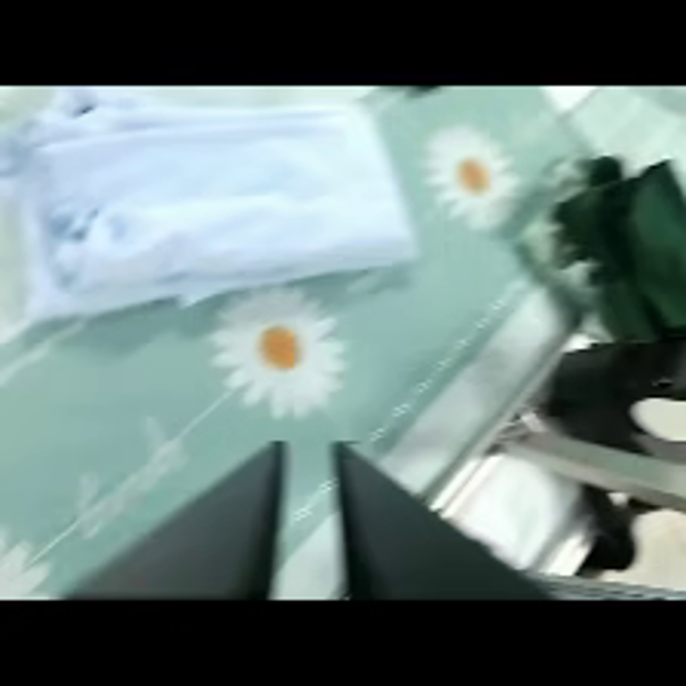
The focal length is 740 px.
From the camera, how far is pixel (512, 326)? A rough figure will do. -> 30 inches
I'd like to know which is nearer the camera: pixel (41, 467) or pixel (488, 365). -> pixel (41, 467)
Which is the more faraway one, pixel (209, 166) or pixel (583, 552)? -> pixel (583, 552)
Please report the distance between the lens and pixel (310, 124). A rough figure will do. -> 27 inches
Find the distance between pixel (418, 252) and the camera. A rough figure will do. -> 29 inches
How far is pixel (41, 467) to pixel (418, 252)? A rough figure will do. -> 16 inches
